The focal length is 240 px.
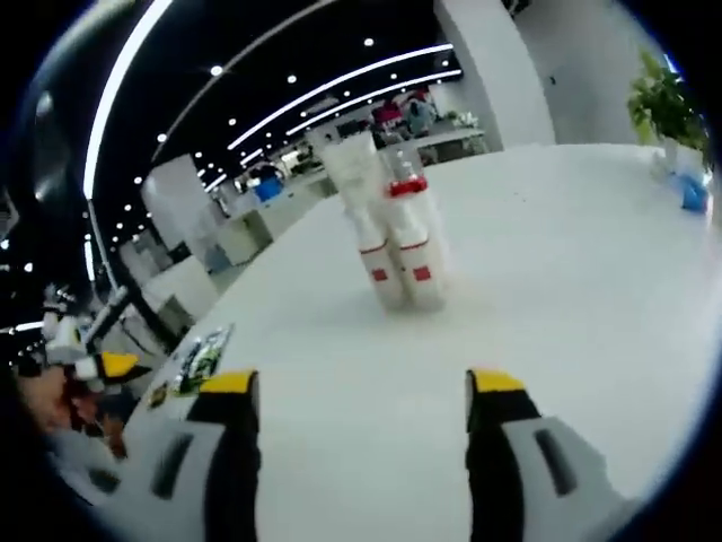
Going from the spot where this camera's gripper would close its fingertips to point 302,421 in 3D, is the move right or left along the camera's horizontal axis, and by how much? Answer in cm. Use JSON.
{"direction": "left", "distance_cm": 6.3}

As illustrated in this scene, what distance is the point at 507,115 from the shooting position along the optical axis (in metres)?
1.670

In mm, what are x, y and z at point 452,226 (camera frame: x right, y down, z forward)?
(135, -63, 333)

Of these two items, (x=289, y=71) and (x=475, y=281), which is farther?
(x=289, y=71)

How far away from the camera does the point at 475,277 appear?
0.755ft

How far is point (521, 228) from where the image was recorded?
0.840 feet

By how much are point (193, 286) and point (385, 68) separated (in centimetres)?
505.2

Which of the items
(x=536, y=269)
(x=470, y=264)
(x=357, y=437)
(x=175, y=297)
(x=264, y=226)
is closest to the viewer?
(x=357, y=437)

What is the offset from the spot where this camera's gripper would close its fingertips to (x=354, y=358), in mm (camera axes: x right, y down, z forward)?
(-19, 29, 83)

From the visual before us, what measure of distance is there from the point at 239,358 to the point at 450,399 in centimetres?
27.2

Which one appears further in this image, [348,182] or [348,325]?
[348,325]

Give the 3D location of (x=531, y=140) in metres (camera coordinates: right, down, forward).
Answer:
(1.781, -1.346, 1.733)

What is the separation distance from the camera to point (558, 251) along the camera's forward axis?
0.639 ft

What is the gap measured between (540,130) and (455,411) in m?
2.820

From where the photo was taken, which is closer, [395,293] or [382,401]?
[382,401]

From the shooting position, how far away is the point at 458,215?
14.00 inches

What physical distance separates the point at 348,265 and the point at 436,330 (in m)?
0.198

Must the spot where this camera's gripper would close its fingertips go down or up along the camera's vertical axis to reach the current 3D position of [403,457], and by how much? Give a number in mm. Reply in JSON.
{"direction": "down", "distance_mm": 70}

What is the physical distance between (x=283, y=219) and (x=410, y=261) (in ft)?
8.729

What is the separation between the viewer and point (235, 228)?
9.850 ft

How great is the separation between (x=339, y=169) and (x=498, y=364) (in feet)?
0.680

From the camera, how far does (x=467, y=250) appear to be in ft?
0.893

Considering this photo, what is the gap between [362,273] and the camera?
0.330 meters

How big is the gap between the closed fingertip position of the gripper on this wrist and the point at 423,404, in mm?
58

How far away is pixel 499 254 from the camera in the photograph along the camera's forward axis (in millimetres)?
239

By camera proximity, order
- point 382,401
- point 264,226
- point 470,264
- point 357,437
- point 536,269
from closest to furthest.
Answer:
point 357,437, point 382,401, point 536,269, point 470,264, point 264,226

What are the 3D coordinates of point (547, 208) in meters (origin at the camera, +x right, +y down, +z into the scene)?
(0.275, -0.089, 0.263)
